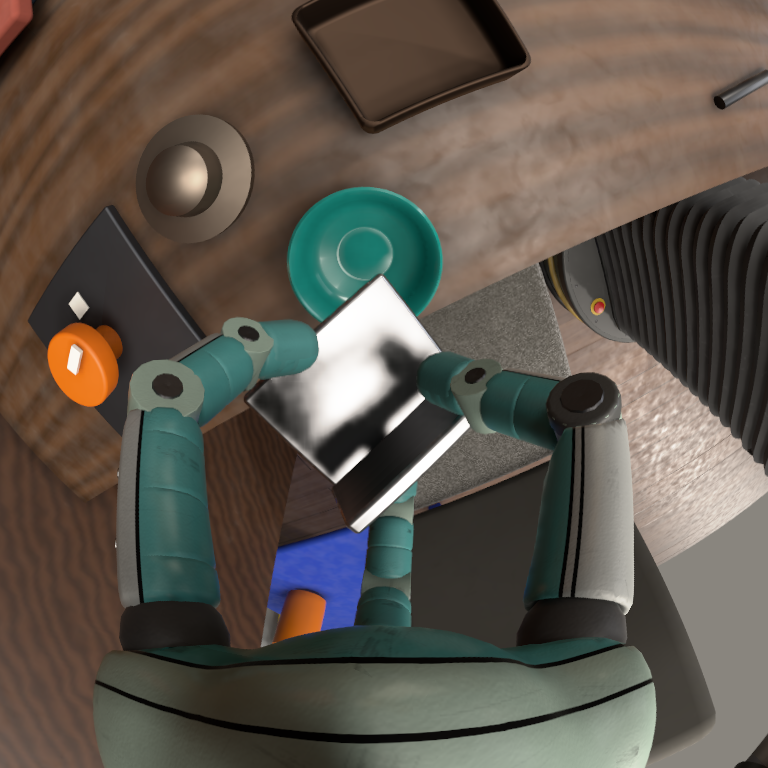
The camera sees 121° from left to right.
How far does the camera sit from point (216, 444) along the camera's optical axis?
35.00 inches

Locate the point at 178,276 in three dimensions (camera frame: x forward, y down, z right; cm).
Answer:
(28.2, -9.7, -18.6)

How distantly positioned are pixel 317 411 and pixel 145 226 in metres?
0.268

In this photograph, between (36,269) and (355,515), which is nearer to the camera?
(355,515)

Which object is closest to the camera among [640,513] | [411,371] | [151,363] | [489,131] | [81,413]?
[151,363]

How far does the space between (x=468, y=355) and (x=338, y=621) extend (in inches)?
50.95

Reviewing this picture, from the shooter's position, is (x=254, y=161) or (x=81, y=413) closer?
(x=254, y=161)

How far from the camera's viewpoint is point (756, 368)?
335 millimetres

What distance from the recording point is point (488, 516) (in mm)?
733

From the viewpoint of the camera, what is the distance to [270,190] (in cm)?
24.9

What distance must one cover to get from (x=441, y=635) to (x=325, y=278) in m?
0.276

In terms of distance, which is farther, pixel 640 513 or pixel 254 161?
pixel 640 513

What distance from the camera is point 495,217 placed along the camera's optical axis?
0.265 m

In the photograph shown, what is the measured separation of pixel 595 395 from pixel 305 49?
0.983ft

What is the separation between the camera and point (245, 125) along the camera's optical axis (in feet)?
0.714

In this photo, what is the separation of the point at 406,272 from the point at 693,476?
250.2 cm

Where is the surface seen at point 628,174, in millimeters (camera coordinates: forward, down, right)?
(236, -189, 220)

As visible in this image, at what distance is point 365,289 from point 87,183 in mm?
323

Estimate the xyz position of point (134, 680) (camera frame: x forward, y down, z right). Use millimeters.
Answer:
(26, 37, -31)

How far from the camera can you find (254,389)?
0.128m

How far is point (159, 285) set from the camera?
27.2 centimetres

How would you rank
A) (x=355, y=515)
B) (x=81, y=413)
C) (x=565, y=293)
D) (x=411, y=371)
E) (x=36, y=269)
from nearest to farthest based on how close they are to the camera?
(x=355, y=515)
(x=411, y=371)
(x=36, y=269)
(x=81, y=413)
(x=565, y=293)

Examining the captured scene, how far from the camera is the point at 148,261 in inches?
10.46
